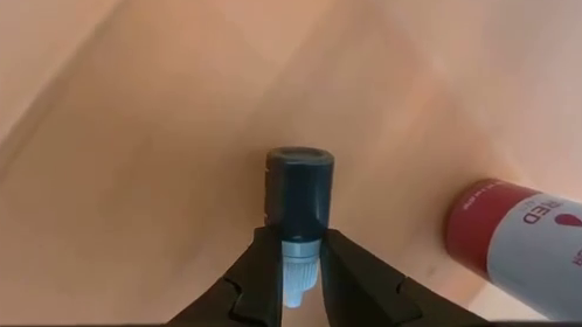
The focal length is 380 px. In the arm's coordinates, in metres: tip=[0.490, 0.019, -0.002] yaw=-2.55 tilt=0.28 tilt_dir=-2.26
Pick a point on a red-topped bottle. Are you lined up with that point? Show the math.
Red-topped bottle: at (538, 245)
Going straight down, the gripper lands at: (301, 242)
Gap right in the picture ~ 0.059 m
Gap up in the picture ~ 0.002 m
Picture right, in the arm's axes = (cos(yaw), sin(yaw)) = (cos(-2.55), sin(-2.55)) = (-0.830, -0.558)
Picture up, in the arm's axes = (-sin(yaw), cos(yaw)) = (0.558, -0.830)
Move = gap right * picture right + gap up * picture up = 0.059 * (-0.830, -0.558) + 0.002 * (0.558, -0.830) = (-0.048, -0.035) m
Target = tip + move = (0.490, 0.019) + (-0.048, -0.035) = (0.442, -0.016) m
Length of the move = sqrt((-0.048)**2 + (-0.035)**2) = 0.059 m
Lined up (within 0.02 m)? 0.059 >= 0.02, so no
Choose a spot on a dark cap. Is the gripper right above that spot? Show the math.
Dark cap: at (299, 187)
Going straight down, the gripper lands at: (301, 242)
Gap right in the picture ~ -0.005 m
Gap up in the picture ~ 0.019 m
Picture right, in the arm's axes = (cos(yaw), sin(yaw)) = (cos(-2.55), sin(-2.55)) = (-0.830, -0.558)
Picture up, in the arm's axes = (-sin(yaw), cos(yaw)) = (0.558, -0.830)
Move = gap right * picture right + gap up * picture up = -0.005 * (-0.830, -0.558) + 0.019 * (0.558, -0.830) = (0.015, -0.013) m
Target = tip + move = (0.490, 0.019) + (0.015, -0.013) = (0.505, 0.006) m
Length of the move = sqrt(0.015**2 + (-0.013)**2) = 0.01985 m
Lined up (within 0.02 m)? 0.01985 < 0.02, so yes
